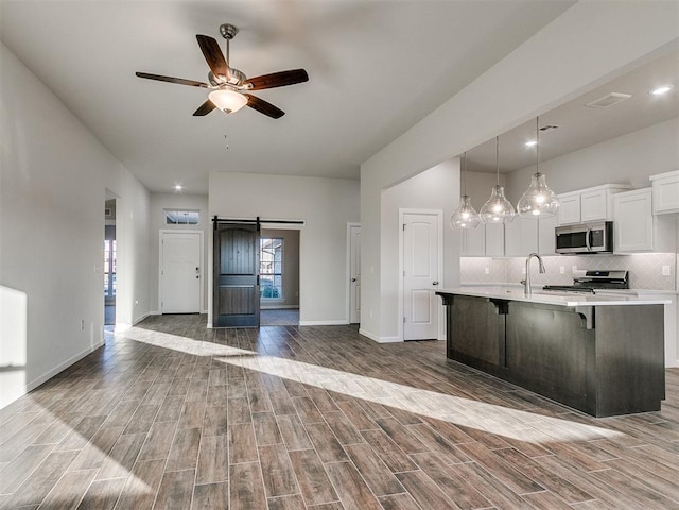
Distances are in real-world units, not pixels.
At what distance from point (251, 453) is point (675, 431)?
2986 mm

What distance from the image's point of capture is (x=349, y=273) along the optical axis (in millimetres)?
8180

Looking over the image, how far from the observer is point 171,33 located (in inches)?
123

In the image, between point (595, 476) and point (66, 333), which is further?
point (66, 333)

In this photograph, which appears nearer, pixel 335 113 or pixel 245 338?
pixel 335 113

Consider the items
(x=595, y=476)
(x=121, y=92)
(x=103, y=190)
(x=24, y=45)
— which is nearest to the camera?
(x=595, y=476)

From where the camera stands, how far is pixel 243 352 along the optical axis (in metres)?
5.51

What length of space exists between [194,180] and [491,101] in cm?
644

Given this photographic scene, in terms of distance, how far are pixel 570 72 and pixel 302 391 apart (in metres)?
3.32

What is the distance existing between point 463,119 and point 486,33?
3.33 feet

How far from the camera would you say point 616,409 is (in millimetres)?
3236

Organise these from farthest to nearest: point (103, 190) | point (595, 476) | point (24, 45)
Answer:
point (103, 190) > point (24, 45) > point (595, 476)

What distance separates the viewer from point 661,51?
226cm

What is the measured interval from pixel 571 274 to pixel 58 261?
7.02 meters

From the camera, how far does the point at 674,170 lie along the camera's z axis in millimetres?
4852

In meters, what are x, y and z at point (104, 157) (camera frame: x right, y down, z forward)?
(-3.53, -1.46, 6.10)

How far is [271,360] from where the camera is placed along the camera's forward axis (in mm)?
5016

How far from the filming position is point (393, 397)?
11.9 ft

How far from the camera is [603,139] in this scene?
18.8ft

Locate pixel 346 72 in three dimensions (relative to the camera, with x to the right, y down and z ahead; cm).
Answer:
(6, -167, 373)

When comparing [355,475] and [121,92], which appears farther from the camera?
[121,92]

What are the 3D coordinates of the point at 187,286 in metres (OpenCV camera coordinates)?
(-3.72, 0.76, 9.93)

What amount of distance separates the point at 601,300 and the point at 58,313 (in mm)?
5255
